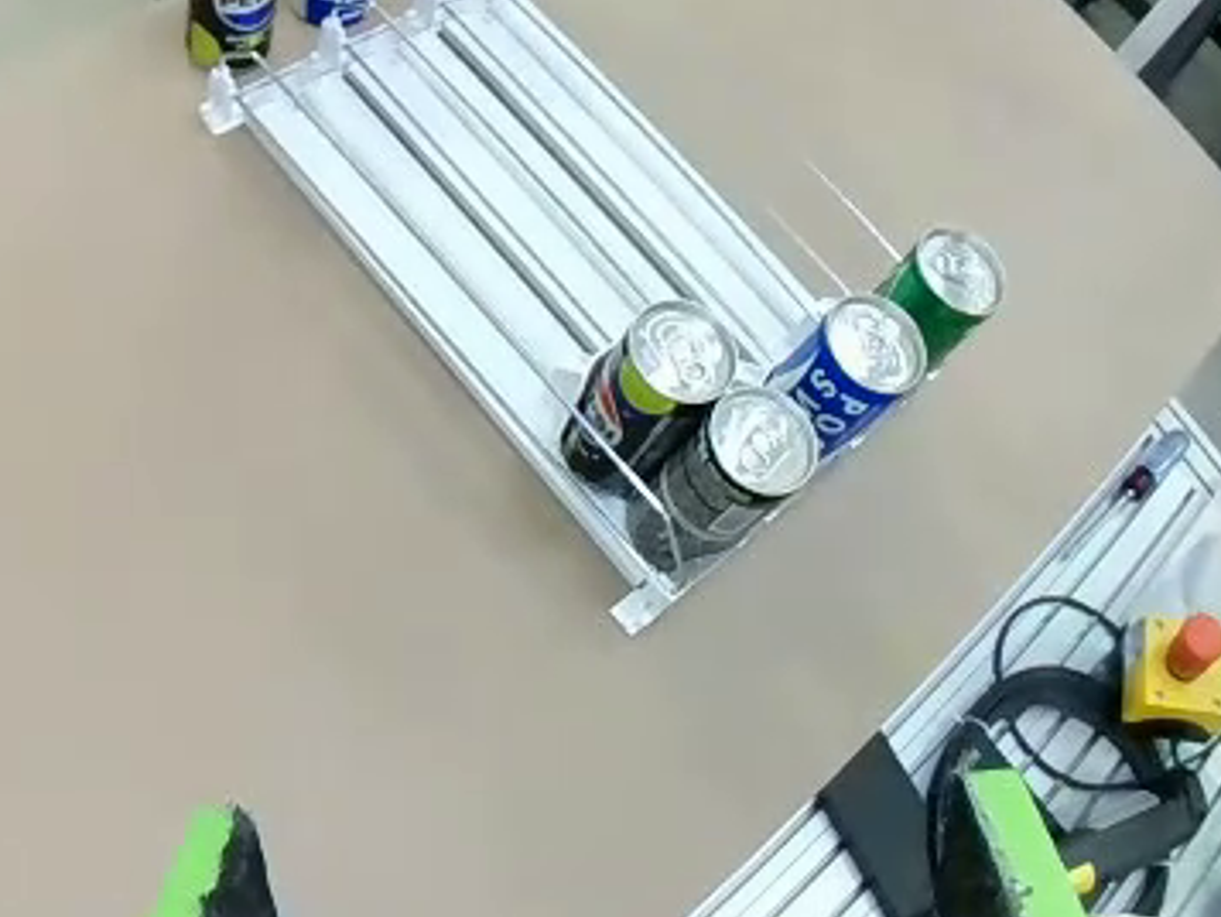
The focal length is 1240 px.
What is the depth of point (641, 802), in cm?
58.3
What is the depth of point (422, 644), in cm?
58.8
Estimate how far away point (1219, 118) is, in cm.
235.5
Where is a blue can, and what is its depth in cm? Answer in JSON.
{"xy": [860, 360], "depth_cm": 54.0}
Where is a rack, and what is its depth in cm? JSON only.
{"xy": [487, 172], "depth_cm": 70.3}
